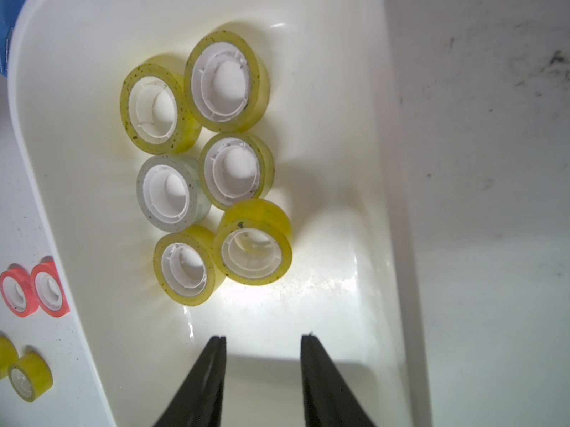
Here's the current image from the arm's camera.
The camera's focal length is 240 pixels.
Straight-line range from the fingertips to the yellow roll at [252, 251]: 2.3 inches.
To line up with the storage box at [324, 315], the gripper must shift right.
Measured along the approach axis, the fingertips are short of the storage box at [324, 315] by 1.8 inches.
